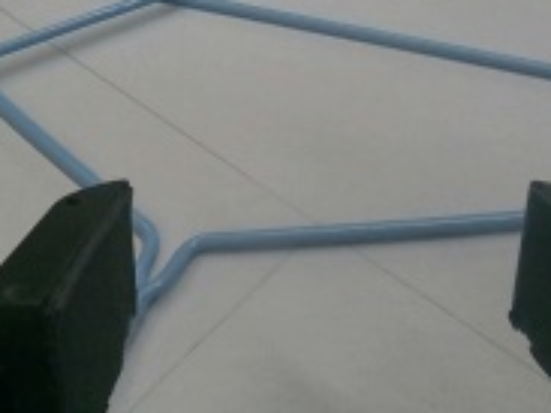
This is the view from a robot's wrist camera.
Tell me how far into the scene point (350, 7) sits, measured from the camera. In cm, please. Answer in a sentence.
From the viewpoint of this photo, point (350, 7) is 24.2 centimetres away.
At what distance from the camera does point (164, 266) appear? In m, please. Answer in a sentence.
From the lens, point (164, 266) is about 0.176 metres away.
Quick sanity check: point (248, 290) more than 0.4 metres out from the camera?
No.
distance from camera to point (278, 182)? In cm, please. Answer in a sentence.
Along the camera's viewing axis, point (278, 182) is 19.4 centimetres out.
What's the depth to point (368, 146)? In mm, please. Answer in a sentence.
In camera coordinates, point (368, 146) has a depth of 201 millimetres.
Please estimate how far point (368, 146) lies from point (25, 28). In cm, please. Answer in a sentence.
The distance of point (368, 146) from point (25, 28) is about 13.6 centimetres.
